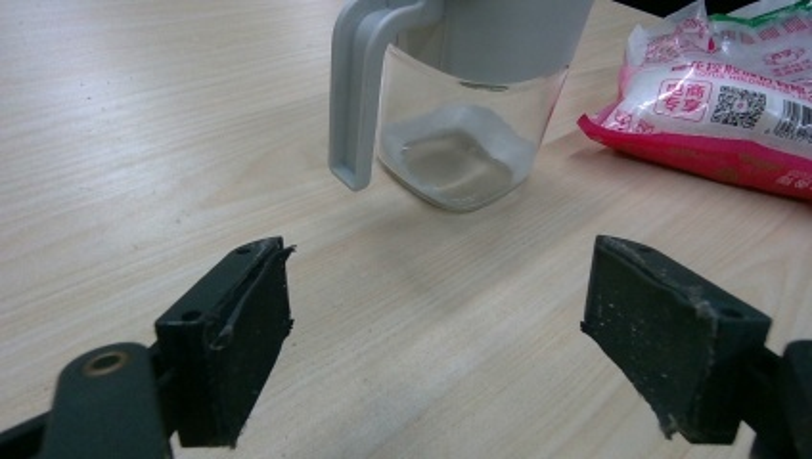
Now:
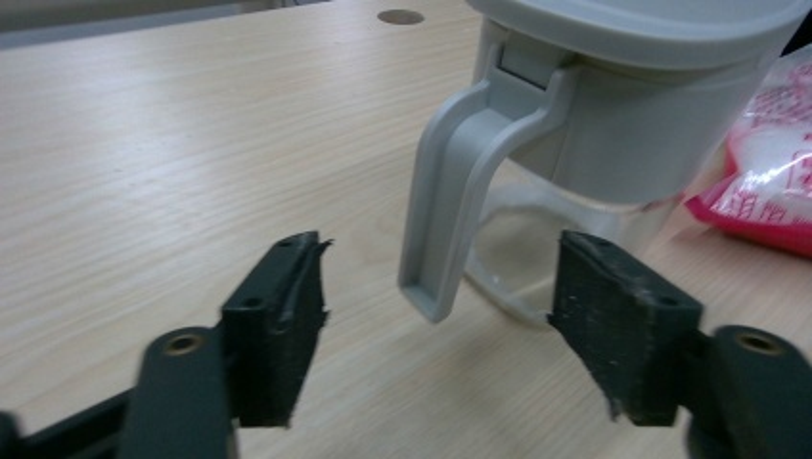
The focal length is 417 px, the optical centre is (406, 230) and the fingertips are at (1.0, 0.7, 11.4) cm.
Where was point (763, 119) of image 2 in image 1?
[649, 60]
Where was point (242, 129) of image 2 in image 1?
[204, 69]
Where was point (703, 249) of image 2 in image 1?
[595, 162]
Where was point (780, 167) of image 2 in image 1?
[651, 92]
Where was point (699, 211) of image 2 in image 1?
[589, 128]
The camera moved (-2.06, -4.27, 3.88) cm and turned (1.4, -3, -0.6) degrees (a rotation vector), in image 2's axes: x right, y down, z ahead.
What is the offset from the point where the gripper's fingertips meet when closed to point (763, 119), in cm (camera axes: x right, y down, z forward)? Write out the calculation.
Same point in image 1: (649, 60)
Lens distortion: small
Corrected for the turn = (649, 60) rotated by (-1.4, 3, 0.6) degrees = (678, 69)
Shift in x = 678 - 763 = -85 px
Pixels from centre = 678 - 406 = 272 px
Depth = (focal length * move right - pixels from centre * move ahead) / shift = (417 * (-2.06) - 272 * 3.88) / (-85) = (-859.02 - 1055.36) / (-85) = -1914.38 / (-85) = 22.5 cm
Right of the camera: about 19.5 cm
Down from the camera: about -6.1 cm
Offset = (right, down, depth) - fingertips = (19.5, -6.1, 22.5) - (1.0, 0.7, 11.4) = (18.5, -6.8, 11.1) cm
Between the fingers? no
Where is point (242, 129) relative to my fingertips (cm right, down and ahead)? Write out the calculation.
Same point in image 1: (204, 69)
Lens distortion: small
Corrected for the turn = (204, 69) rotated by (-1.4, 3, 0.6) degrees = (234, 82)
Shift in y = 82 - 129 = -47 px
Pixels from centre = 82 - 230 = -148 px
Depth = (focal length * move down - pixels from centre * move ahead) / shift = (417 * (-4.27) - (-148) * 3.88) / (-47) = (-1780.59 - (-574.24)) / (-47) = -1206.35 / (-47) = 25.7 cm
Right of the camera = (x - centre x) * depth / focal length = (242 - 406) * 25.7 / 417 = -10.1 cm
Down from the camera = (y - centre y) * depth / focal length = (129 - 230) * 25.7 / 417 = -6.2 cm
Offset = (right, down, depth) - fingertips = (-10.1, -6.2, 25.7) - (1.0, 0.7, 11.4) = (-11.1, -6.9, 14.3) cm
Between the fingers? no
